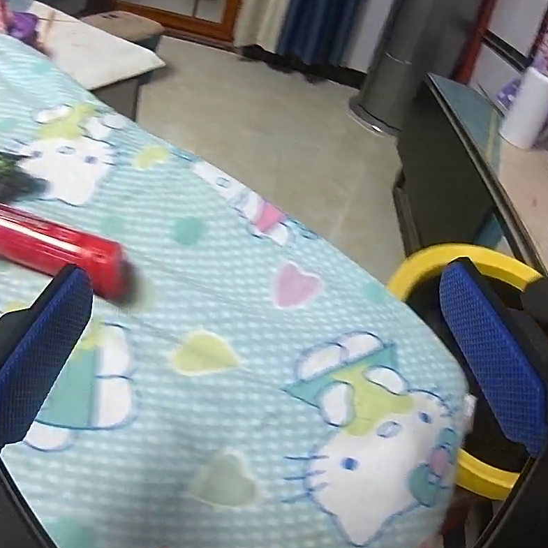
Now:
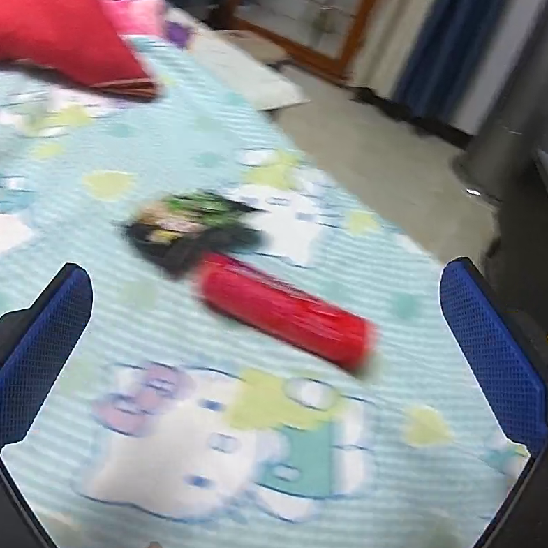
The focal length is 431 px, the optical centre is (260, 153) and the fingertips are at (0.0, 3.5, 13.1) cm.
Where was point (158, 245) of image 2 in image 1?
out of view
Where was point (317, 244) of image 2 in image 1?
[100, 183]
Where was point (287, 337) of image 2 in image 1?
[41, 269]
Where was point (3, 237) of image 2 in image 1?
out of view
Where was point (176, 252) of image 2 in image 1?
out of view
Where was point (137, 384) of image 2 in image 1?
out of view
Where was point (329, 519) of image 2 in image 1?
[87, 452]
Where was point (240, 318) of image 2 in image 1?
[2, 257]
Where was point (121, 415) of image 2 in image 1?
out of view
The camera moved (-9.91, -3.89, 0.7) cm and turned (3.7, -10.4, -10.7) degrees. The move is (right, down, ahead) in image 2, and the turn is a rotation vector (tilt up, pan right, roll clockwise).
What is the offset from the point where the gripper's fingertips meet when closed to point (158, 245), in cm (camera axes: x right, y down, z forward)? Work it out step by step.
In image 1: out of view, so can't triangulate
Estimated depth ~ 22.5 cm
Right of the camera ~ -5.6 cm
Down from the camera ~ 5.0 cm
Offset = (right, down, depth) - fingertips = (-5.6, 5.0, 22.5) - (0.0, 3.5, 13.1) = (-5.6, 1.5, 9.4) cm
If I closed now, would that point be between the fingertips? no
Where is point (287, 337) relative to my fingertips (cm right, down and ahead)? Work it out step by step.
In image 1: (41, 269)
Lens distortion: too large to triangulate
Estimated depth ~ 20.2 cm
Right of the camera ~ 1.3 cm
Down from the camera ~ 9.3 cm
Offset = (right, down, depth) - fingertips = (1.3, 9.3, 20.2) - (0.0, 3.5, 13.1) = (1.3, 5.8, 7.1) cm
If I closed now, would that point be between the fingertips? no
